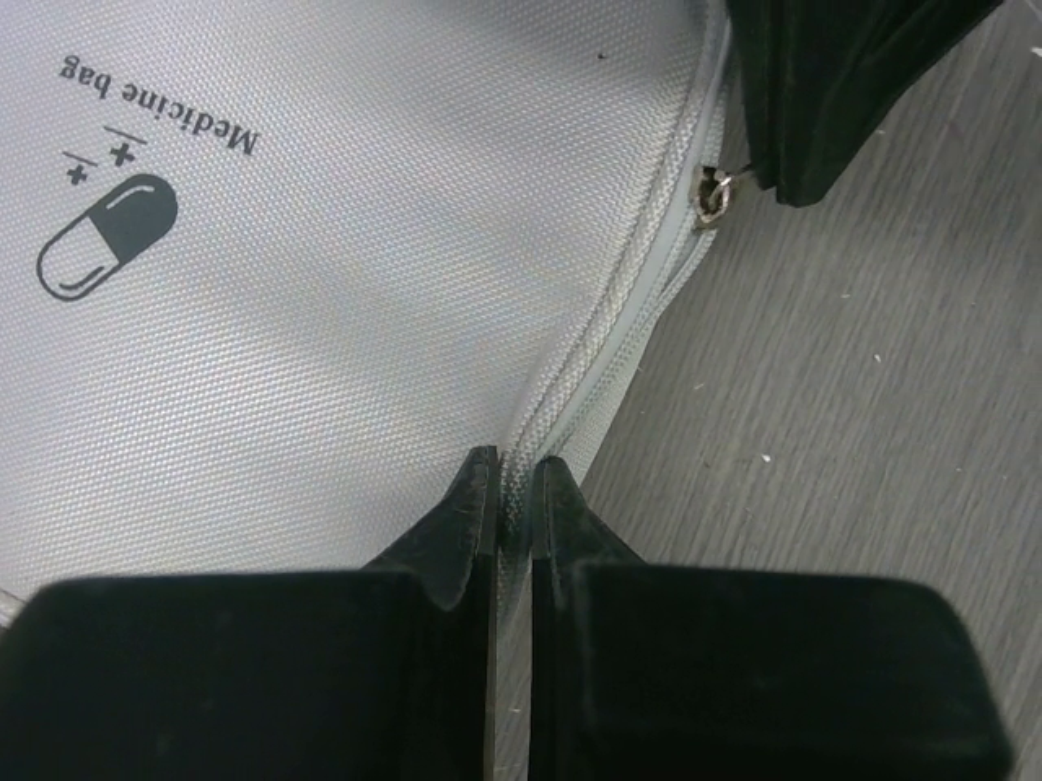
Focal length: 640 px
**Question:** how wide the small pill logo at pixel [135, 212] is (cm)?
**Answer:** 1.7 centimetres.

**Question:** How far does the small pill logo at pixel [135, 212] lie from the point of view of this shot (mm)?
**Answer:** 161 millimetres.

